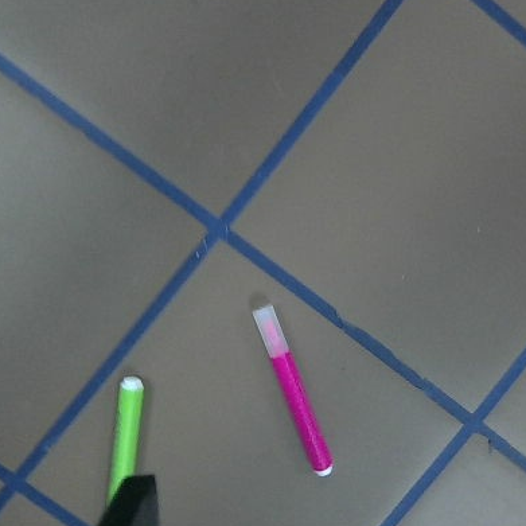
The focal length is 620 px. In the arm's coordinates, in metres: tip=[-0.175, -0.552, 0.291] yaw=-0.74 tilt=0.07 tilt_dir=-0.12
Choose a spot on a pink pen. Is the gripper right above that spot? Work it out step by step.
Pink pen: pixel (314, 443)
Spot straight below the gripper: (293, 321)
Gap right in the image: about 0.012 m
Gap up in the image: about -0.089 m
Image right, in the arm's axes = (cos(yaw), sin(yaw)) = (cos(-0.74), sin(-0.74)) = (0.738, -0.674)
Image up, in the arm's axes = (-sin(yaw), cos(yaw)) = (0.674, 0.738)
Move = gap right * image right + gap up * image up = 0.012 * (0.738, -0.674) + (-0.089) * (0.674, 0.738) = (-0.051, -0.074) m
New position = tip + move = (-0.175, -0.552) + (-0.051, -0.074) = (-0.226, -0.626) m
Length of the move = sqrt((-0.051)^2 + (-0.074)^2) = 0.090 m
Lined up (within 0.02 m)? 0.090 >= 0.02, so no
